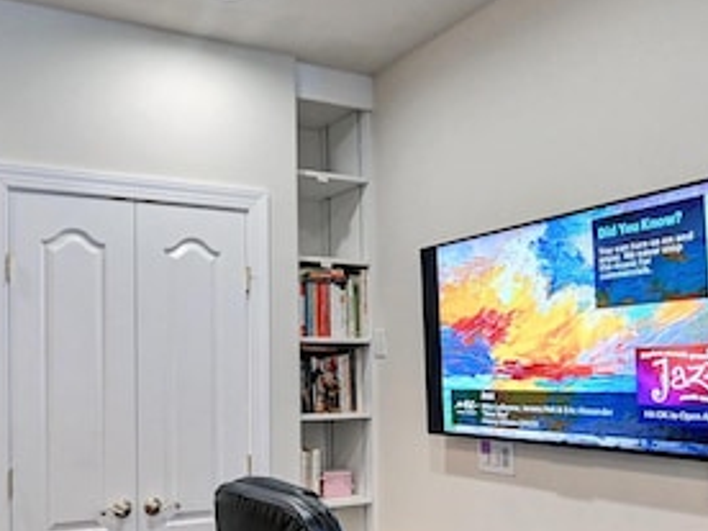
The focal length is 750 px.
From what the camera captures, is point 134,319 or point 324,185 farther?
point 324,185

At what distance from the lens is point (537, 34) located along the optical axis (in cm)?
272

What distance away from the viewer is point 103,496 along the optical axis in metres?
2.49

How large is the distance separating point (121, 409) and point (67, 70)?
1222 mm

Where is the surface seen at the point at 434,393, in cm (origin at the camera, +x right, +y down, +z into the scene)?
(28, 48, 282)

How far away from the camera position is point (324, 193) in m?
3.62

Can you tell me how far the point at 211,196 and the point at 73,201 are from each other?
0.53 metres

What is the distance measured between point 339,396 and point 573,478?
1.12 m

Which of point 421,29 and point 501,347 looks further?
point 421,29

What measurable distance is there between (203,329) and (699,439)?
1.63 meters

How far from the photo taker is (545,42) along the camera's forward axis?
269 centimetres

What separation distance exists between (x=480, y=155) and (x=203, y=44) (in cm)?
112

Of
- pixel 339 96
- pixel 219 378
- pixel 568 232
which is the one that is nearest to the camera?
pixel 568 232

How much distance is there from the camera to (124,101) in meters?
2.74

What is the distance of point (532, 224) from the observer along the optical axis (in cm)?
248

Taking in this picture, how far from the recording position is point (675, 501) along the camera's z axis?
84.6 inches

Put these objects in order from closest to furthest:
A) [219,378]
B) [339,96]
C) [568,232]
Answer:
[568,232]
[219,378]
[339,96]

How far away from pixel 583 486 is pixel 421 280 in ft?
3.13

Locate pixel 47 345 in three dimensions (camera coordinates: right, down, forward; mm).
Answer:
(-1064, 271, 2450)

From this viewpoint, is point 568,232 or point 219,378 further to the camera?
point 219,378

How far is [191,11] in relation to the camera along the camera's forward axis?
275 centimetres

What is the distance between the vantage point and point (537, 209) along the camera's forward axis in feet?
8.67

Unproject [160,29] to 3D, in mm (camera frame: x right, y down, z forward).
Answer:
(-739, -873, 2854)
